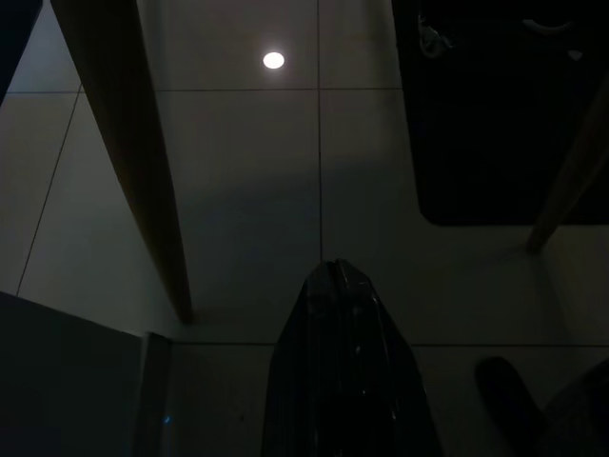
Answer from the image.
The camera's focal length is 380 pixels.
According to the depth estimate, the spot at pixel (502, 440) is 61.8 cm from the camera.
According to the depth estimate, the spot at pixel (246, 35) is 96.8 cm from the camera.
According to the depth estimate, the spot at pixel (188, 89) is 90.5 cm from the camera.
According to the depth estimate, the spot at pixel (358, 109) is 87.9 cm from the camera.
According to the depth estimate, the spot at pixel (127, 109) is 29.4 cm from the camera.
